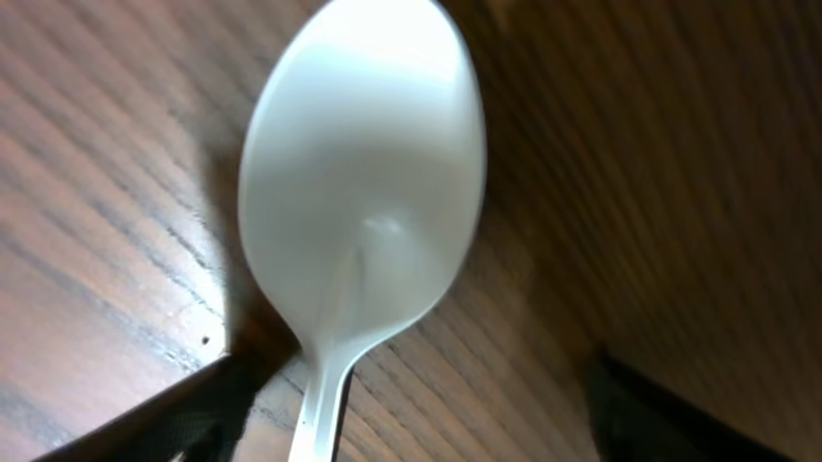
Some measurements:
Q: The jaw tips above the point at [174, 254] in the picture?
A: no
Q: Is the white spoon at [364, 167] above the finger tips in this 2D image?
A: yes
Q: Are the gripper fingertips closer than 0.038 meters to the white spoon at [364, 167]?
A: no
